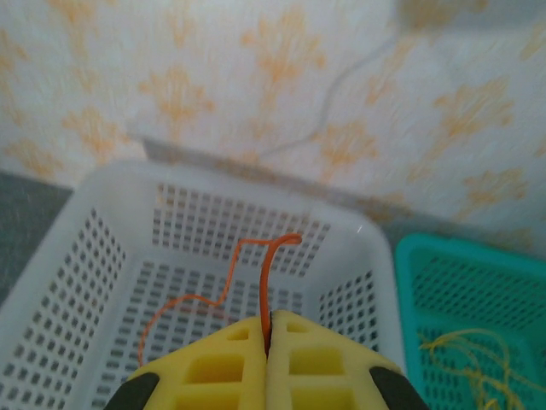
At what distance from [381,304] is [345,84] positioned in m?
0.173

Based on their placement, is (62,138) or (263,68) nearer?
(263,68)

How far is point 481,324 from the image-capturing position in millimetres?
387

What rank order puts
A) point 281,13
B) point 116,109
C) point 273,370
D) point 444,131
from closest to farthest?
point 273,370 < point 281,13 < point 444,131 < point 116,109

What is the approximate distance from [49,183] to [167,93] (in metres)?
0.206

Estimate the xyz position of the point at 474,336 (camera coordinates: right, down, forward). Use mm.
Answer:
(236, 149, 381)

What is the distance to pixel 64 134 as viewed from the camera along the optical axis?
0.312 metres

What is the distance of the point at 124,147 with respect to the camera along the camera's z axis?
315 millimetres

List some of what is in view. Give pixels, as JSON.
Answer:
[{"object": "thin orange cable", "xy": [263, 282]}]

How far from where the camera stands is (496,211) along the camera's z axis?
1.050ft

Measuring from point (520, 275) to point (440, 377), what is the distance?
133 millimetres

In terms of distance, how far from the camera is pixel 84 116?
29.2 centimetres

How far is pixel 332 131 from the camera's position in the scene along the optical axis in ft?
0.891

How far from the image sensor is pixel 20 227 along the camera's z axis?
1.095 feet

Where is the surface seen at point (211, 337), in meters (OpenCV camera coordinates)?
(-0.013, 0.030, 0.076)

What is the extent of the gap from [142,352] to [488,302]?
360 mm

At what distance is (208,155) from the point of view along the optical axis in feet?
1.016

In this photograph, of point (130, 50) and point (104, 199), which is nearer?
point (130, 50)
